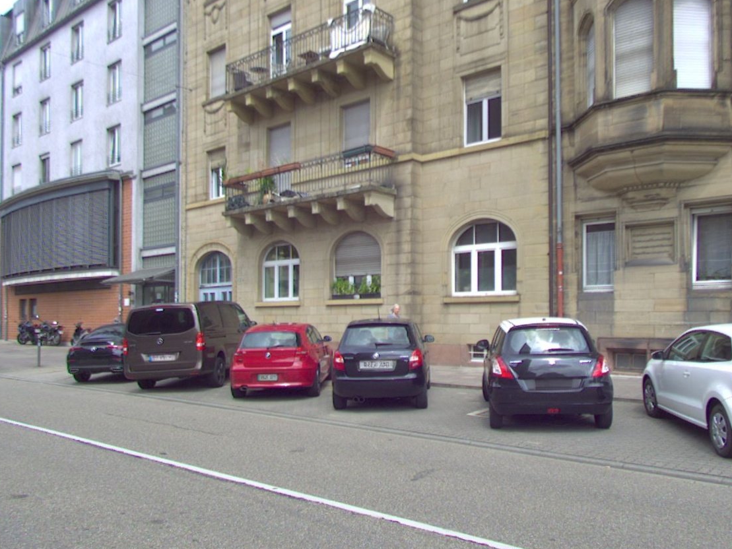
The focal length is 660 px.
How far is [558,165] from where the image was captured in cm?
1497

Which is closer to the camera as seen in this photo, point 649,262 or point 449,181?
point 649,262

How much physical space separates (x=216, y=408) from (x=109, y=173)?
63.7 ft

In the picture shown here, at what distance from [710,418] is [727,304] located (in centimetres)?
575

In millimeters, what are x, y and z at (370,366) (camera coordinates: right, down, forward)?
(80, 1462, 10717)

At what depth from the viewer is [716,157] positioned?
1276cm

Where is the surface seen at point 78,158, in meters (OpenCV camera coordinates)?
(-13.73, -5.35, 31.82)

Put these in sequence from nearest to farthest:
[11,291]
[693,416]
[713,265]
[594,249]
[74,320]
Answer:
[693,416]
[713,265]
[594,249]
[74,320]
[11,291]

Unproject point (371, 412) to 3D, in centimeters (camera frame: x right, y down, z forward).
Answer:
(9, 223, 1086)

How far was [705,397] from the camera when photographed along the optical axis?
784 cm

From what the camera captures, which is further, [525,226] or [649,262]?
[525,226]

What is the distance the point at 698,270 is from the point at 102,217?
1083 inches

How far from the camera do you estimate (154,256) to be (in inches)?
1067

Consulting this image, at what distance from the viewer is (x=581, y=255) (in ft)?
48.5

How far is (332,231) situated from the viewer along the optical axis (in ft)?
63.2

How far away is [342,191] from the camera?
58.8ft

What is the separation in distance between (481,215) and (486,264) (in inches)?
53.2

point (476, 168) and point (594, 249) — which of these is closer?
point (594, 249)

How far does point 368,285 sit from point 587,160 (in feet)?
22.9

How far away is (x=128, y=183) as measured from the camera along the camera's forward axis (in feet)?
92.9

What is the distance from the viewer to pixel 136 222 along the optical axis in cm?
2774

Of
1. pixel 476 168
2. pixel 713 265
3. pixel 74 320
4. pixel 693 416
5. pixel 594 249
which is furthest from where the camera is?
pixel 74 320

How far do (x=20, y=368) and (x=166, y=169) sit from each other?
941cm
